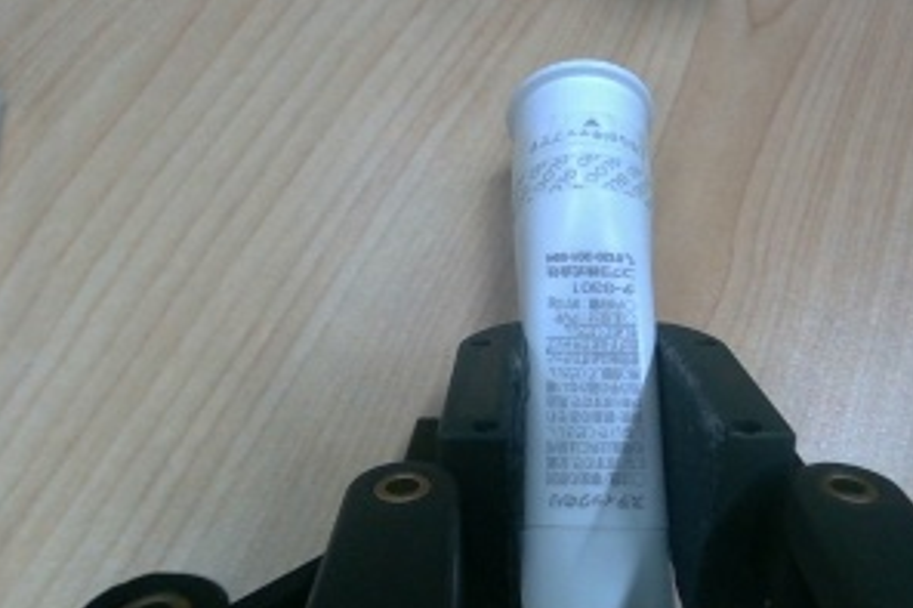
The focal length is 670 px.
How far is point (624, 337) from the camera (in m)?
0.090
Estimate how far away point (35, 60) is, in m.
0.149
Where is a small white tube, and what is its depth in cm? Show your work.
Location: (587, 328)
Endpoints: (526, 346), (655, 341)
Size in pixels = √((655 - 526)² + (346 - 341)²) = 129 px
True size ≈ 1.8 cm
Depth = focal length × true size / size in pixels = 670 × 1.8 / 129 = 9.3 cm
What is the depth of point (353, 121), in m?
0.140
